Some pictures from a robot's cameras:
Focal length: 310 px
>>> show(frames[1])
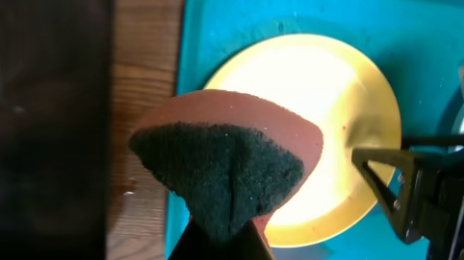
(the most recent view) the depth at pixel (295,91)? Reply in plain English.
27.2 cm, roughly.
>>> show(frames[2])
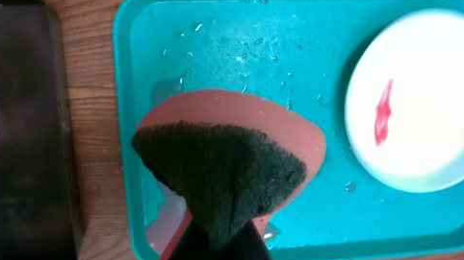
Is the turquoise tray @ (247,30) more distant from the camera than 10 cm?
yes
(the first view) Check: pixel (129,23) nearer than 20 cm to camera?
no
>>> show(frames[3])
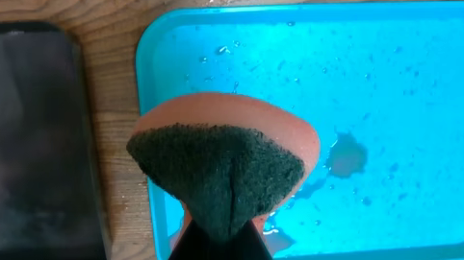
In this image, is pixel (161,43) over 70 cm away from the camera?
no
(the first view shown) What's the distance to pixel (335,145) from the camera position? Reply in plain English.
Roughly 29.1 cm from the viewpoint.
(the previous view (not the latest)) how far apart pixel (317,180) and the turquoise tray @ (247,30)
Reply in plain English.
It comes to 18.1 cm.
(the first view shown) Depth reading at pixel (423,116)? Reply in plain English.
The depth is 29.9 cm.
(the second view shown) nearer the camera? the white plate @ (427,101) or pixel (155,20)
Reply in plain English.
Closer: pixel (155,20)
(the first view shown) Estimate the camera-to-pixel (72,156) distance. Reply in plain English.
It's 26.0 cm away.
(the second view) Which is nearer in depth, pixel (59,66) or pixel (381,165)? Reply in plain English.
Pixel (59,66) is the nearer one.
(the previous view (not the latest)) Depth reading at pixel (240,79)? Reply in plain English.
32.1 cm, roughly.
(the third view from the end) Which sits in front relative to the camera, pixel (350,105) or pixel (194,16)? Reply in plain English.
Pixel (194,16), I think.
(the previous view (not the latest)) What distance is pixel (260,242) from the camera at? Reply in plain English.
About 7.5 cm.
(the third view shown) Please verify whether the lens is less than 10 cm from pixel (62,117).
no
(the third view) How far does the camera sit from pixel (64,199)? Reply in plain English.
33.0 cm from the camera.
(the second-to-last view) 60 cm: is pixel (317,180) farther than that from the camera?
no
